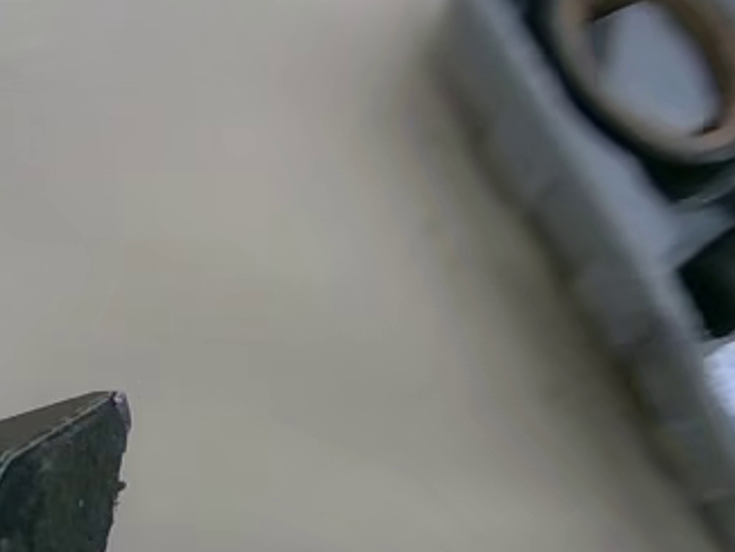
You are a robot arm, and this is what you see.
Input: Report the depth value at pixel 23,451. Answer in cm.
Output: About 7.3 cm
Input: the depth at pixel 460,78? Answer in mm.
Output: About 146 mm
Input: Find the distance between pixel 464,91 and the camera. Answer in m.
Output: About 0.145 m
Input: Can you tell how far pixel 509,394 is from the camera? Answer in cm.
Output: About 13.0 cm
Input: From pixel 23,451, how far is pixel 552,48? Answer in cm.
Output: About 10.1 cm
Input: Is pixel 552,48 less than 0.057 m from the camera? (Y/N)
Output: N
